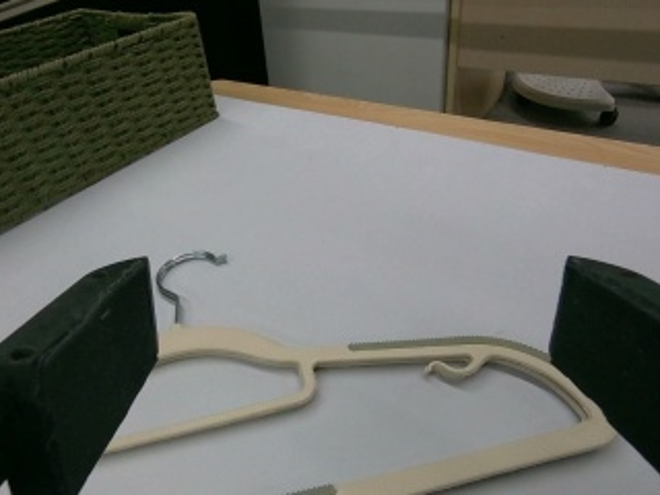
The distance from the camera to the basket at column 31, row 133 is 15.5 in.
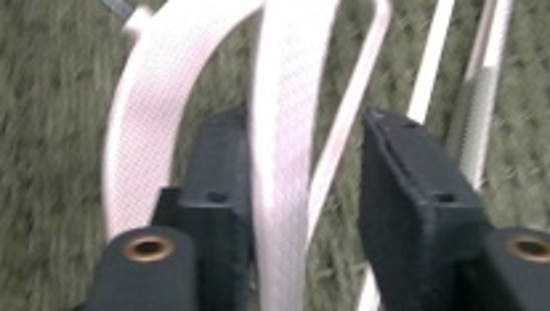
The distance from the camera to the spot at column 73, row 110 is 8.9 in.
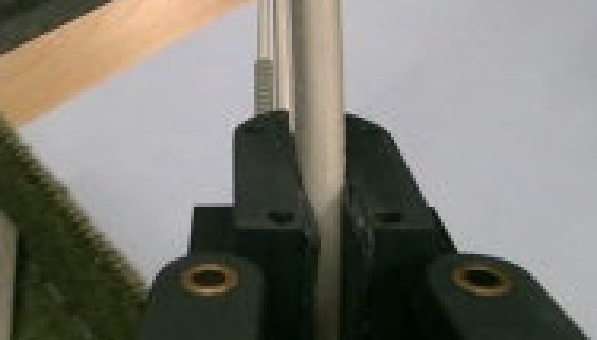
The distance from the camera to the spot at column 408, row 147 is 18.4 in.
